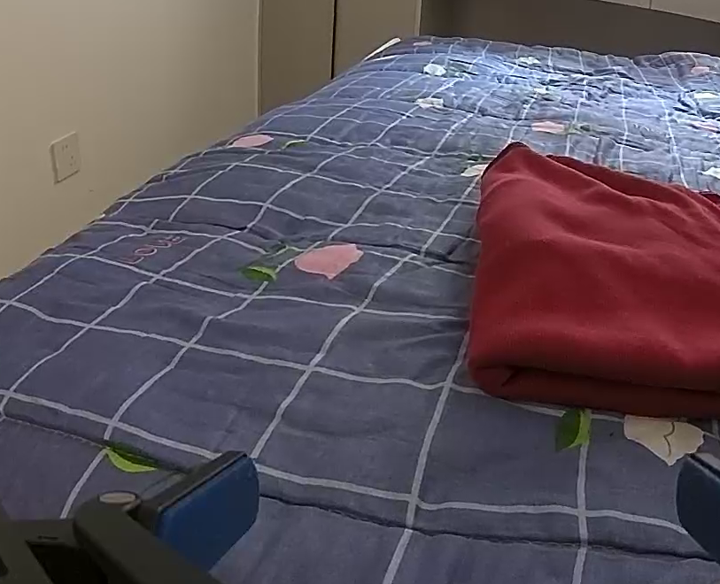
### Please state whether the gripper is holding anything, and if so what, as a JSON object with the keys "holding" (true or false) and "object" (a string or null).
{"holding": false, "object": null}

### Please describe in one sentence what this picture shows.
A folded red cloth item lies on a bed covered with a blue checked, floral-patterned quilt, with parts of a gripper visible at the lower edges of the image.

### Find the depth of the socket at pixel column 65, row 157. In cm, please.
About 137.1 cm.

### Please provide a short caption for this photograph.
Folded red fabric on a bed

